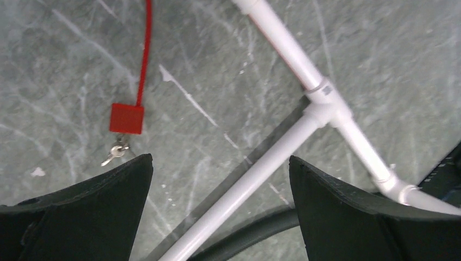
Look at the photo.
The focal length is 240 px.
How far is the red tag displaced sideways from the gripper fingers? (in centimeters)
Answer:
left: 10.5
gripper pushed 6cm where it points... still short of the red tag?
Answer:
Yes.
